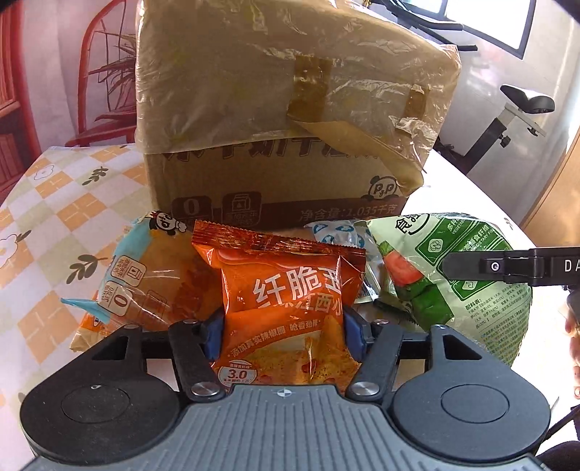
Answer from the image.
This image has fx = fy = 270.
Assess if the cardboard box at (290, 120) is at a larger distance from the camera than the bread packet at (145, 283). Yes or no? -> Yes
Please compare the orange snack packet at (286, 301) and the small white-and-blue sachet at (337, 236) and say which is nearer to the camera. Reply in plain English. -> Between the small white-and-blue sachet at (337, 236) and the orange snack packet at (286, 301), the nearer to the camera turns out to be the orange snack packet.
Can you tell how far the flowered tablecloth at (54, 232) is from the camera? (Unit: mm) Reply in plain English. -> From the viewpoint of this photo, the flowered tablecloth at (54, 232) is 225 millimetres away.
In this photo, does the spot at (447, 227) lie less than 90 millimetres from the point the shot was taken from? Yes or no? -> No
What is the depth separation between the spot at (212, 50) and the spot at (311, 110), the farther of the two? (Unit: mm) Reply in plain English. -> Subtracting the depth of the spot at (212, 50) from that of the spot at (311, 110) gives 53 millimetres.
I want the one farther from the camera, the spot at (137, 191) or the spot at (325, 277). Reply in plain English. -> Between the spot at (137, 191) and the spot at (325, 277), the more distant from the lens is the spot at (137, 191).
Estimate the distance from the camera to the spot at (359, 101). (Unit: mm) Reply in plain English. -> From where the picture was taken, the spot at (359, 101) is about 193 millimetres away.
